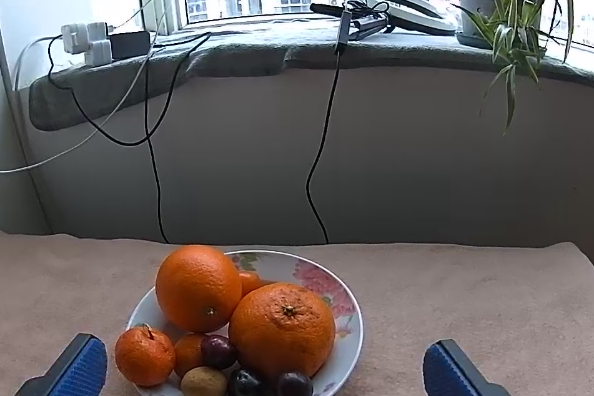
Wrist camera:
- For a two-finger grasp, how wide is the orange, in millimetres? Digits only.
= 64
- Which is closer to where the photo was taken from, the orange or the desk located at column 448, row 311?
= orange
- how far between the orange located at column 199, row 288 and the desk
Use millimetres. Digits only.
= 214
